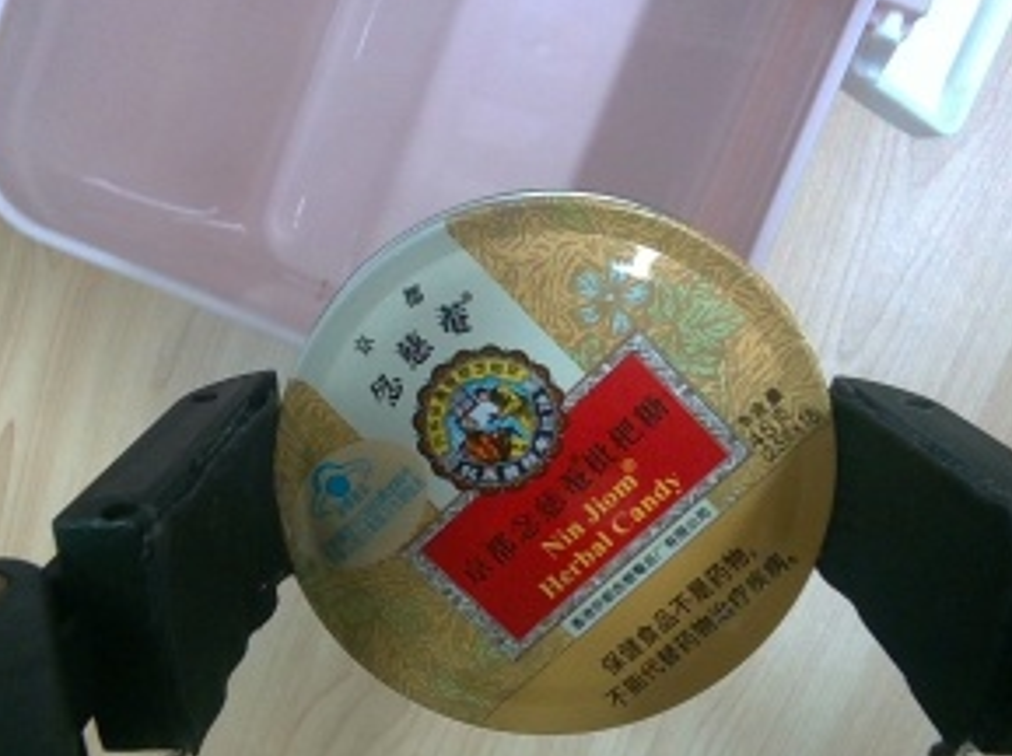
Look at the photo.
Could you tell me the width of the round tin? 6.5 cm
